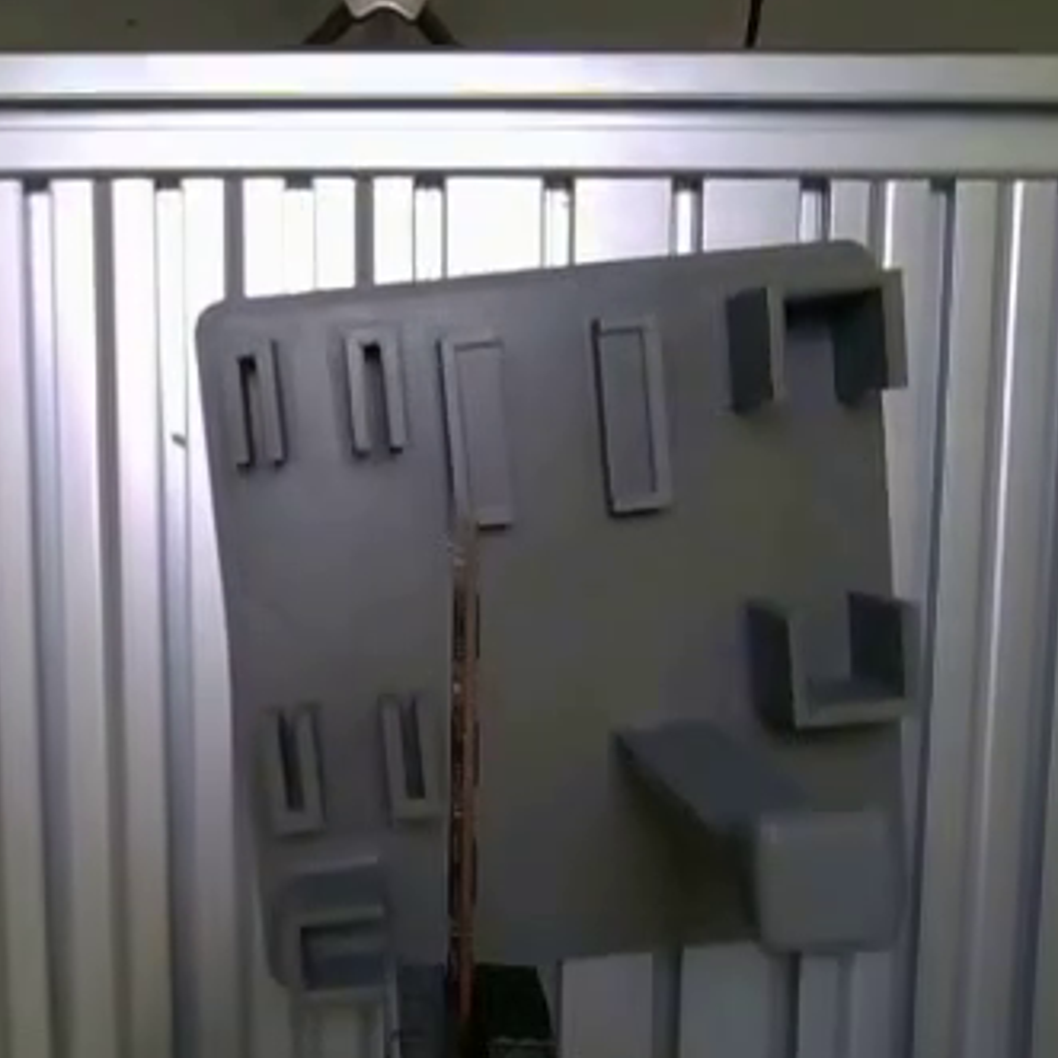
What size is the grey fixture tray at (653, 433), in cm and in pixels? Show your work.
Actual span ≈ 21.3 cm
Edges: (543, 272), (605, 950)
Span in pixels = √((605 − 543)² + (950 − 272)²) = 681 px
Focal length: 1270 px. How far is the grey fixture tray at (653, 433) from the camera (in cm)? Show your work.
Depth = focal length × actual span ÷ span in pixels = 1270 × 21.3 ÷ 681 = 39.7 cm
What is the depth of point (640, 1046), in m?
0.414
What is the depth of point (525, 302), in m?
0.376
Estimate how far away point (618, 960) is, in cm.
41.1
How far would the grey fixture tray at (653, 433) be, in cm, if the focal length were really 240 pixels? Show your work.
Depth = focal length × actual span ÷ span in pixels = 240 × 21.3 ÷ 681 = 7.5 cm
